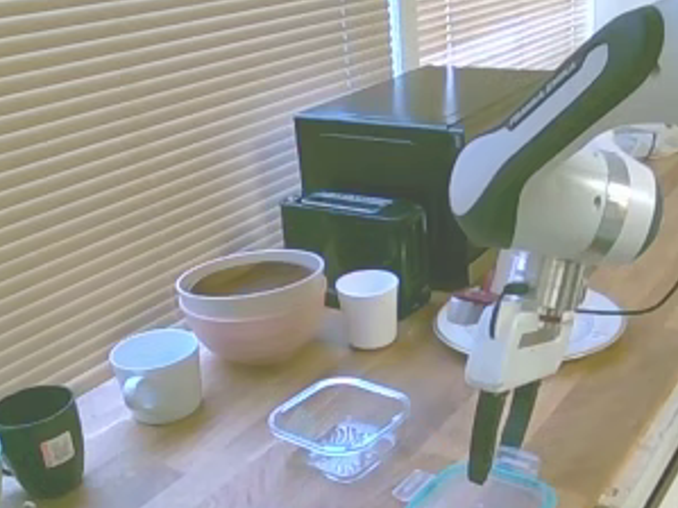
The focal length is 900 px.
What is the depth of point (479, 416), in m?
0.842
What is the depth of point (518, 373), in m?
0.831
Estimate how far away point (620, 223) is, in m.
0.732
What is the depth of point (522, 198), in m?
0.699
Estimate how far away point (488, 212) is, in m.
0.707
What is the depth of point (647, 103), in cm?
58.4
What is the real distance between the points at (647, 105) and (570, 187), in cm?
13.6
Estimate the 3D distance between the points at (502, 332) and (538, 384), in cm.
15.8
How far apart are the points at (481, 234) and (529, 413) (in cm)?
26.4
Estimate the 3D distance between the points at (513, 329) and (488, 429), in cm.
10.8
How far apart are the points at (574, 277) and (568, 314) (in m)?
0.067
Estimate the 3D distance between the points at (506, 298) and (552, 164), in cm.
16.5
